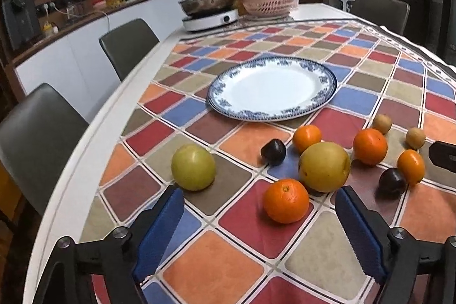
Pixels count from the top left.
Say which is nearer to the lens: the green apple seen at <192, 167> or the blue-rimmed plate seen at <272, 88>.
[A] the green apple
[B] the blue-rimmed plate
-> A
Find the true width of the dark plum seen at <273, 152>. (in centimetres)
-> 2.8cm.
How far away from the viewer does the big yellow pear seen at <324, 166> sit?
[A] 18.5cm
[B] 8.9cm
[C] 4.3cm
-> A
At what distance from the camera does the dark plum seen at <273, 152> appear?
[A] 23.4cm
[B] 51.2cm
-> A
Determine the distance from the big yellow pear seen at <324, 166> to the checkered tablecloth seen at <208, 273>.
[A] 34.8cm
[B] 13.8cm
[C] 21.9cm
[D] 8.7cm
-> B
